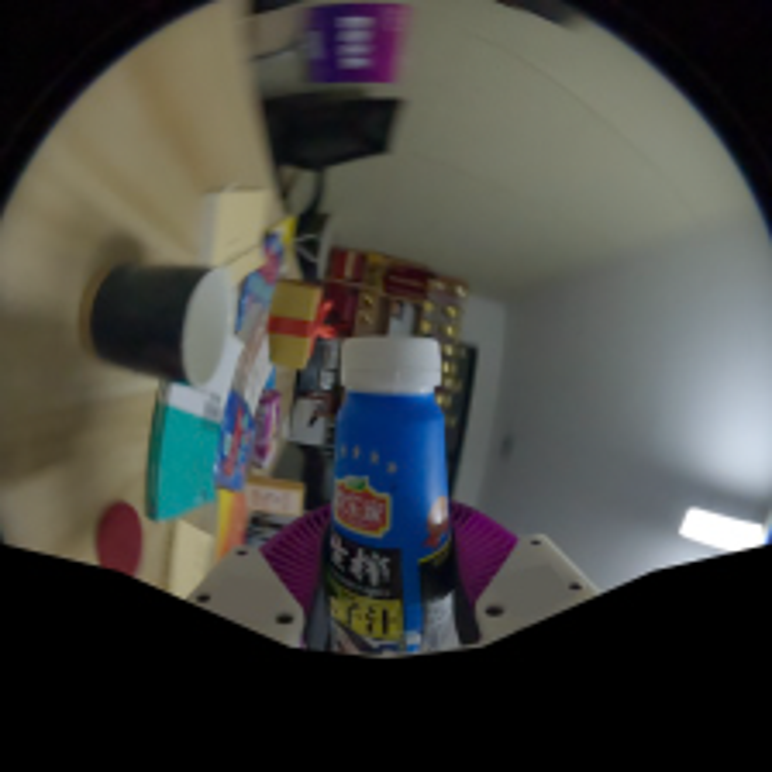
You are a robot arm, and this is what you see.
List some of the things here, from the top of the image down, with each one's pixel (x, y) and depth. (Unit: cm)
- red box: [346, 263], 311.9 cm
- red box: [401, 280], 326.7 cm
- yellow gift box: [298, 315], 67.3 cm
- red box: [342, 315], 315.5 cm
- black paper cup: [167, 322], 13.6 cm
- teal box: [184, 446], 30.0 cm
- colorful snack package: [236, 453], 51.8 cm
- beige box: [284, 498], 69.2 cm

